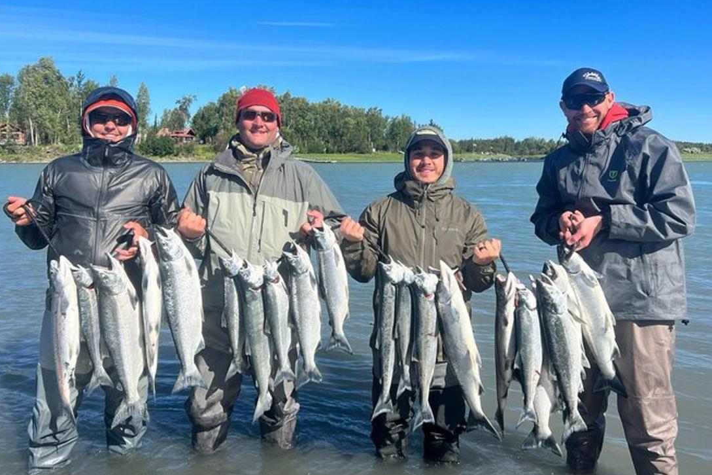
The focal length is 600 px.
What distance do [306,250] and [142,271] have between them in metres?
1.40

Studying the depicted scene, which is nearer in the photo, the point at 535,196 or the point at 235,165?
the point at 235,165

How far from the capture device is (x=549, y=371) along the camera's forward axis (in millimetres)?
4899

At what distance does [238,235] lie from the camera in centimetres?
538

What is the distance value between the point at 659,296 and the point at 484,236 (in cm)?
147

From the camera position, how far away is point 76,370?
17.0 ft

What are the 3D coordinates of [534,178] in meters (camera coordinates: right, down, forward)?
(19.87, -6.59, 67.02)

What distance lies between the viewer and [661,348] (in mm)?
4747

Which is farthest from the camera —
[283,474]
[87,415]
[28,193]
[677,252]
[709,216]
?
[28,193]

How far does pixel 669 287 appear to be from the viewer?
4.72 m

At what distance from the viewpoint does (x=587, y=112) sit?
4.98m

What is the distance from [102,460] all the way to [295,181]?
340 centimetres

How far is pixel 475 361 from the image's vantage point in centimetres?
501

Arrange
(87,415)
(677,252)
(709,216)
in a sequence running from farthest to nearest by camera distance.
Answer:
(709,216) → (87,415) → (677,252)

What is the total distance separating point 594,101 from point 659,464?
2920 mm

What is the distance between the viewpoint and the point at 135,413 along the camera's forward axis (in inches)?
202

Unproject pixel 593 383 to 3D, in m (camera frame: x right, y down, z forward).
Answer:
(2.03, 1.24, 5.16)

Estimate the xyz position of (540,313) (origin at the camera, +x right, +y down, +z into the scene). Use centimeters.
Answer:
(146, 60, 478)

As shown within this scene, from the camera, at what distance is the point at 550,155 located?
5438 millimetres

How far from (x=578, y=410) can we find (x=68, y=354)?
14.2ft

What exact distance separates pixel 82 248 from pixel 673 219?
15.7 ft

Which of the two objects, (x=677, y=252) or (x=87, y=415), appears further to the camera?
(x=87, y=415)

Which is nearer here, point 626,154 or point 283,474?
point 626,154
